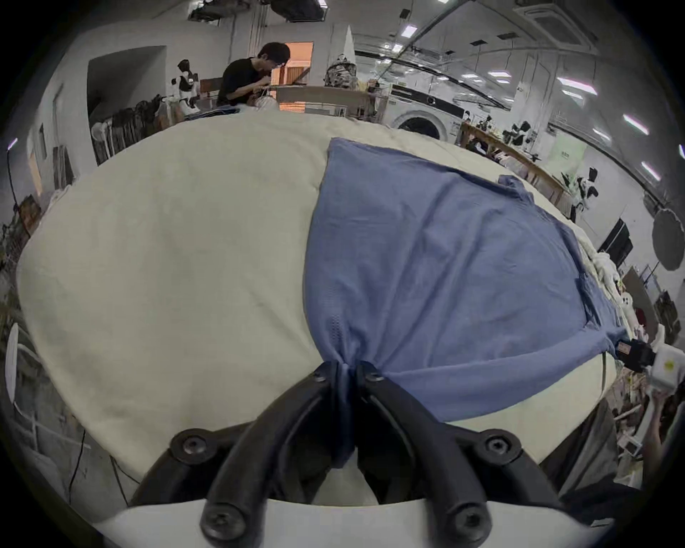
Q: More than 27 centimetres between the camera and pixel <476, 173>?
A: yes
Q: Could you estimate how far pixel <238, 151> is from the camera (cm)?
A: 27.1 centimetres
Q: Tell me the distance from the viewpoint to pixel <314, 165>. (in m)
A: 0.265 metres
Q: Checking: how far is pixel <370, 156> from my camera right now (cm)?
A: 30.7 centimetres
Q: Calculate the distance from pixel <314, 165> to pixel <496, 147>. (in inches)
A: 73.0 inches
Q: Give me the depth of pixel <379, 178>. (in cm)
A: 26.5 centimetres
